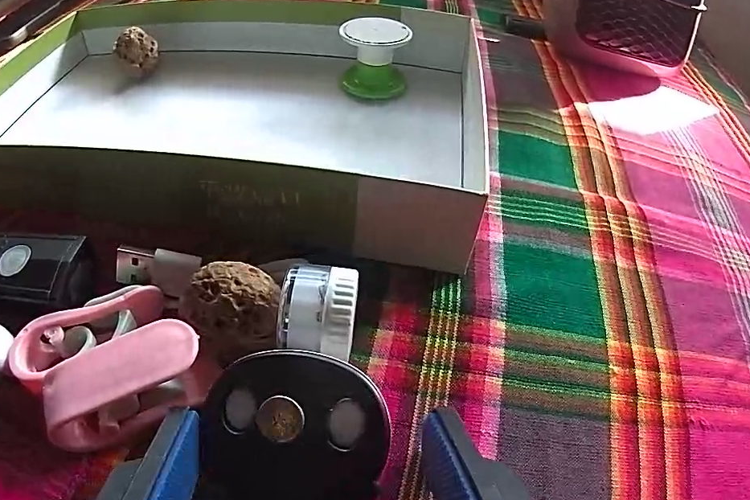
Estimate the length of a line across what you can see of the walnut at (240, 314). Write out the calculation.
Actual span ~ 2.6 cm
Edge pixels: (179, 308), (277, 318)
Apparent span = sqrt((277 - 179)**2 + (318 - 308)**2) = 99 px
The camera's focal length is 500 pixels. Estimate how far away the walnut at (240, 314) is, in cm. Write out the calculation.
Depth = focal length * actual span / apparent span = 500 * 2.6 / 99 = 13.1 cm
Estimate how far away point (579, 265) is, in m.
0.160
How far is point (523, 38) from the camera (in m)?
0.288
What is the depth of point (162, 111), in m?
0.226
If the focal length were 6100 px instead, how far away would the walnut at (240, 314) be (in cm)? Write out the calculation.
Depth = focal length * actual span / apparent span = 6100 * 2.6 / 99 = 160.2 cm
